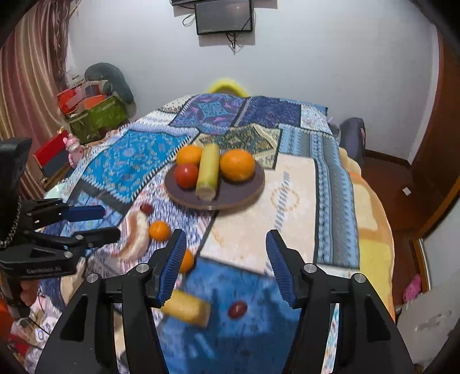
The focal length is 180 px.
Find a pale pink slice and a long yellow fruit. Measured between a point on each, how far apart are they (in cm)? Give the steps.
Pale pink slice: at (135, 236), depth ~ 25.0 cm
Long yellow fruit: at (208, 170), depth ~ 30.2 cm
Offset across the image ~ 15.6 cm
Depth offset = 30.2 - 25.0 = 5.2 cm
Total distance = sqrt(offset across the image**2 + depth offset**2) = sqrt(15.6**2 + 5.2**2) = 16.4 cm
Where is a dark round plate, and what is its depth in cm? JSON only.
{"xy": [247, 190], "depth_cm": 31.3}
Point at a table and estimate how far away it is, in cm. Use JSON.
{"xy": [298, 190], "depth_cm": 31.7}
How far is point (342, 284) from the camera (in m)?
0.063
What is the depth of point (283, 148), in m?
0.433
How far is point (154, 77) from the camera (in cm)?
120.9
